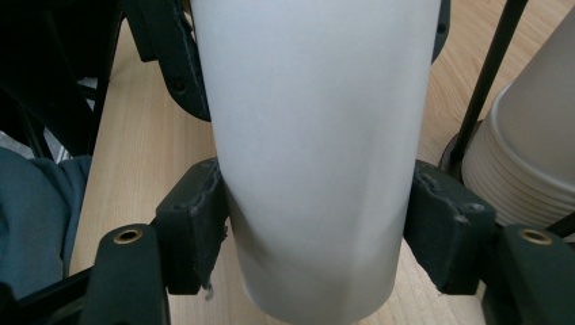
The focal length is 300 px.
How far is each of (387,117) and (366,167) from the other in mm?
12

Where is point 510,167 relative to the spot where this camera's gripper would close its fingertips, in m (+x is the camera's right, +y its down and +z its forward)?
(0.095, -0.004, 0.023)

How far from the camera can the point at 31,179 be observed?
0.247 metres

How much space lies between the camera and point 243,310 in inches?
6.81

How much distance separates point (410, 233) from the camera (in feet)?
0.286

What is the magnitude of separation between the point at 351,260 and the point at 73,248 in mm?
232

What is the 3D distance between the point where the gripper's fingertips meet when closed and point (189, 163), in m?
0.159

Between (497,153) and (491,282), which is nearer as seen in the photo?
(491,282)

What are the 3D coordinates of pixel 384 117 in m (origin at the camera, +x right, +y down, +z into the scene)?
(0.021, -0.010, 0.063)

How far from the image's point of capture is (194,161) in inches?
9.60

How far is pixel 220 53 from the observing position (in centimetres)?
6.2

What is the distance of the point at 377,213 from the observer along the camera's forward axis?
0.074 metres

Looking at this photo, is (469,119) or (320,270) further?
(469,119)

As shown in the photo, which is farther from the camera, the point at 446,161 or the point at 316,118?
the point at 446,161

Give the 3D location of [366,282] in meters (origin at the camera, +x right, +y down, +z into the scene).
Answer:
(0.022, 0.034, 0.082)

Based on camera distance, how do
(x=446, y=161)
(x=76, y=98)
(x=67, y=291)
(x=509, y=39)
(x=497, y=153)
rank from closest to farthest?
1. (x=67, y=291)
2. (x=509, y=39)
3. (x=497, y=153)
4. (x=446, y=161)
5. (x=76, y=98)

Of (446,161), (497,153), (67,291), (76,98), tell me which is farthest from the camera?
(76,98)

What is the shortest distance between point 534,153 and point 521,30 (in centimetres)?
20.5

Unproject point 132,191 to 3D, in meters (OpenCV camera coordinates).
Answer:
(-0.126, 0.024, 0.240)

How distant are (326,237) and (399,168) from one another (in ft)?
0.081

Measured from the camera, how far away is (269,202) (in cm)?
7.3

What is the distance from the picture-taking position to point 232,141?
0.071 m

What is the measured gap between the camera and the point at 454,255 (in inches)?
2.66

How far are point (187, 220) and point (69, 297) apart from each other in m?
0.027

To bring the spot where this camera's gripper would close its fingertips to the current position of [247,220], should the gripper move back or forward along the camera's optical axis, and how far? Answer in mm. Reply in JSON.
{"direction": "back", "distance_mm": 32}

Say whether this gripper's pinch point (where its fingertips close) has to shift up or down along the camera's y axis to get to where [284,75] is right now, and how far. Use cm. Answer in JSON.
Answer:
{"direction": "up", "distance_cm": 2.4}
